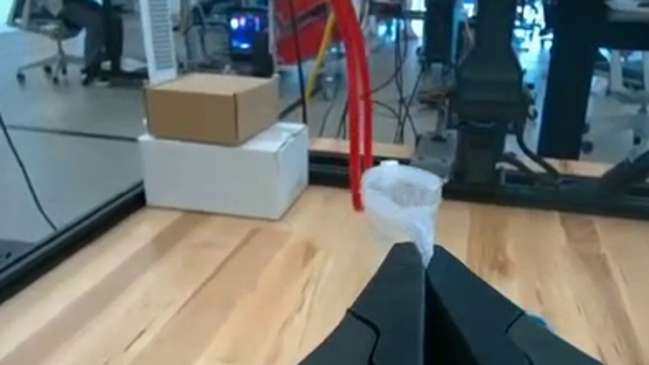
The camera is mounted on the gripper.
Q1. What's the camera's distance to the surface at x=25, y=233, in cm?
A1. around 225.7cm

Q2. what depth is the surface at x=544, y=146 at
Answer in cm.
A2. around 96.3cm

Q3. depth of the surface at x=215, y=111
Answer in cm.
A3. around 55.2cm

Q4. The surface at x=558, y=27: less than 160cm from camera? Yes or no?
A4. yes

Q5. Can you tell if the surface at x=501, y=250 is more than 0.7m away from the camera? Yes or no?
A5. no

